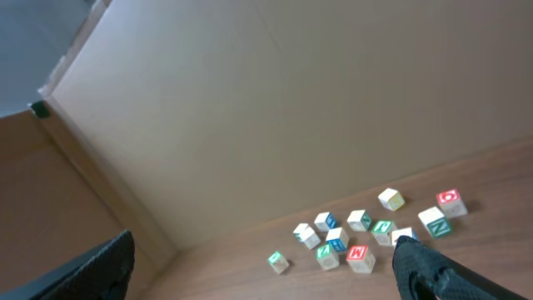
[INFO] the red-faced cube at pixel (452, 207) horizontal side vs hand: right
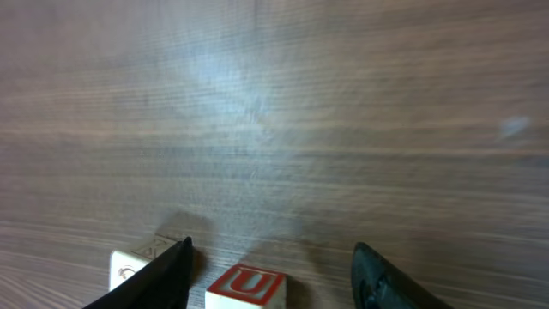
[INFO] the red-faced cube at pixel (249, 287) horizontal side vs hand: left
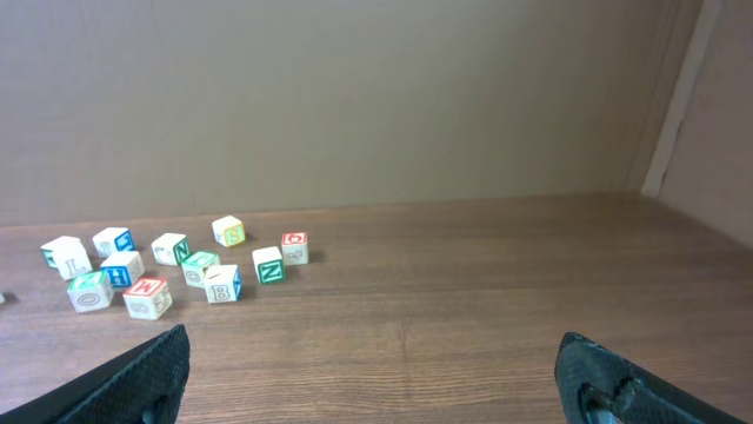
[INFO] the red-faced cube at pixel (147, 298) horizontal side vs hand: left
